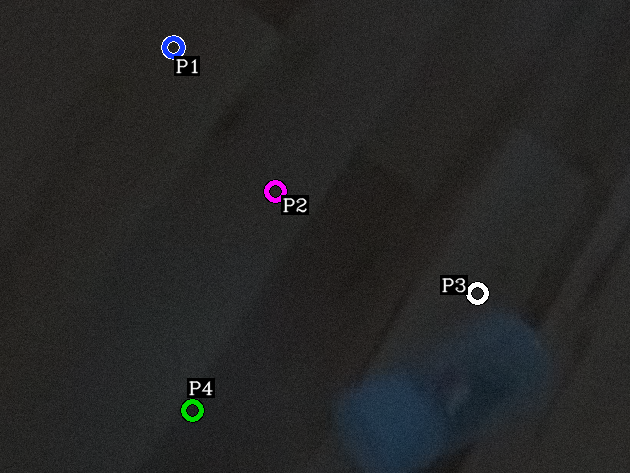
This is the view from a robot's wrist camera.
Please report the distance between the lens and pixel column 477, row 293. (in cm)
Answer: 35.7
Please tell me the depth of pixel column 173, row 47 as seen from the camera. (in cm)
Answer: 35.0
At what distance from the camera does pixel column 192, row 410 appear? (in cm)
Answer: 30.5
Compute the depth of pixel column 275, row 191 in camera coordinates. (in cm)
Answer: 34.3
